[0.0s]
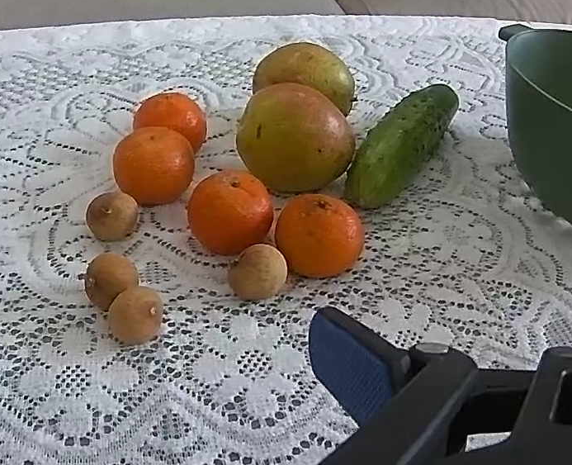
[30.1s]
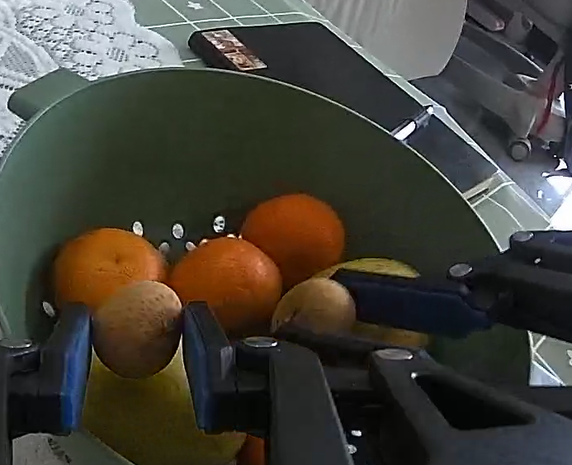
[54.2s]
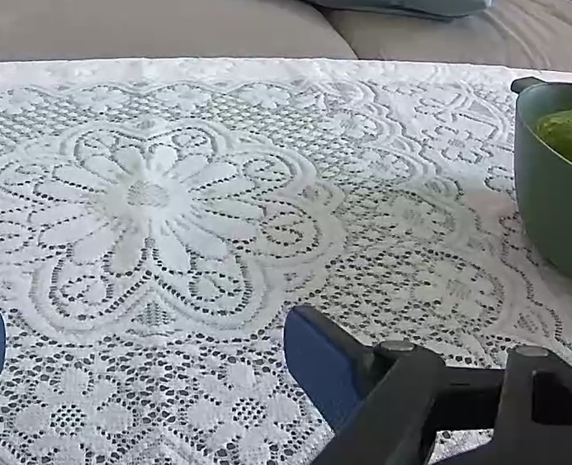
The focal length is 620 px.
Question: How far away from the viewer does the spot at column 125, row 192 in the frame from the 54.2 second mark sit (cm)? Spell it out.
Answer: forty centimetres

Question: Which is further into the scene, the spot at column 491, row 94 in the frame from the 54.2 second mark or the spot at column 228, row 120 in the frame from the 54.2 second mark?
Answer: the spot at column 491, row 94 in the frame from the 54.2 second mark

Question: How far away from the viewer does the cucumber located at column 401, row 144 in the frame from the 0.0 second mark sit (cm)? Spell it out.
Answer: thirty-seven centimetres

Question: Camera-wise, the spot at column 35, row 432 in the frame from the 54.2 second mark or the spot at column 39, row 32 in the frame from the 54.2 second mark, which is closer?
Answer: the spot at column 35, row 432 in the frame from the 54.2 second mark

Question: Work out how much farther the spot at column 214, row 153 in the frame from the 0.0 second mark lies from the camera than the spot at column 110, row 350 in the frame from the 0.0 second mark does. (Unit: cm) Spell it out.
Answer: fourteen centimetres

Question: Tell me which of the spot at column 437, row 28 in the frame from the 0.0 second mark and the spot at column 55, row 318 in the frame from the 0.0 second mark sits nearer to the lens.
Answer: the spot at column 55, row 318 in the frame from the 0.0 second mark

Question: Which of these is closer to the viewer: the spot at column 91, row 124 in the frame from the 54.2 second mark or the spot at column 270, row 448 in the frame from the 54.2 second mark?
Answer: the spot at column 270, row 448 in the frame from the 54.2 second mark

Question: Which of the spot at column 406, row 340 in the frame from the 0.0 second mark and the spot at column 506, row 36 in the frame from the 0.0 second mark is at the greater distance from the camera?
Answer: the spot at column 506, row 36 in the frame from the 0.0 second mark

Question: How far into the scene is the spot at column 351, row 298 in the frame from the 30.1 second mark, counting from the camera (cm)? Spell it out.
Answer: twenty centimetres

